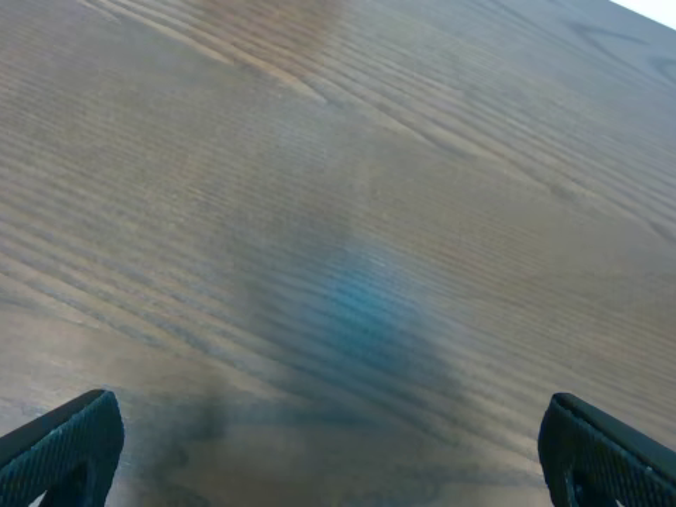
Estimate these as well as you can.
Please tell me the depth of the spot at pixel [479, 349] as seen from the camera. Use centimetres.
22.9

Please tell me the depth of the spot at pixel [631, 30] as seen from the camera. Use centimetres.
49.1

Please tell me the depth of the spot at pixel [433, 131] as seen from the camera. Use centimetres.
30.6

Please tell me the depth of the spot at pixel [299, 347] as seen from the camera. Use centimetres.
20.2

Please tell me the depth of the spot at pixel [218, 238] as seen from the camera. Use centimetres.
21.8

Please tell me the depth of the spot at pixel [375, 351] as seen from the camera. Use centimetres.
21.2

